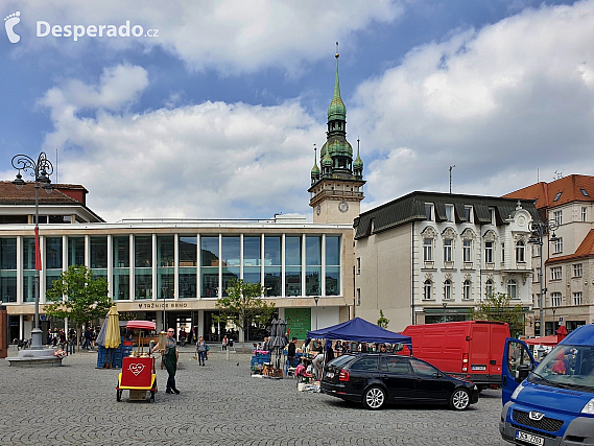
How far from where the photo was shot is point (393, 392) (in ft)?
55.9

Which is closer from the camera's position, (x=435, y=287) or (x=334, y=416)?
(x=334, y=416)

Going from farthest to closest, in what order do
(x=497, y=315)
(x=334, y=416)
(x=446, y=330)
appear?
(x=497, y=315) > (x=446, y=330) > (x=334, y=416)

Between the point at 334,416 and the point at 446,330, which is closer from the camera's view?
the point at 334,416

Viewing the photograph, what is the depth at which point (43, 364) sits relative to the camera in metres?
28.8

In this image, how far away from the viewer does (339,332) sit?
25.7 meters

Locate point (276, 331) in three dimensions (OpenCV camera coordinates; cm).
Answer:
(-99, 516, 3132)

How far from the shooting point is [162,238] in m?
65.5

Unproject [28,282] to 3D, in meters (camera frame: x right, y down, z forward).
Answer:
(-25.84, 5.74, 63.55)

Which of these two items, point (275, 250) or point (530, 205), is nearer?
point (530, 205)

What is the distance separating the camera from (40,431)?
1203 centimetres

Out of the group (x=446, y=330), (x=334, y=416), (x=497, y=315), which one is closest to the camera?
(x=334, y=416)

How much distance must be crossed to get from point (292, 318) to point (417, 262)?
20225 mm

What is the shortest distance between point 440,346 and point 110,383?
11.1 m

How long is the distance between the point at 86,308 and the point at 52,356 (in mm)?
18725

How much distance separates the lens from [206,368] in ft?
106

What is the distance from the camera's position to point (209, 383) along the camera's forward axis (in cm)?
2307

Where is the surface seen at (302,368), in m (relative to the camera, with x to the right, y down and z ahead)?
(0.20, 5.60, 25.46)

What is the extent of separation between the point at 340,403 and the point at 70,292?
34.4 m

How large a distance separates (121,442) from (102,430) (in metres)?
1.27

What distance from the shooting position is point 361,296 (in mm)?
62415

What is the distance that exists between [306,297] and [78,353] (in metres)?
28.2

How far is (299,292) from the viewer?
66.9 metres
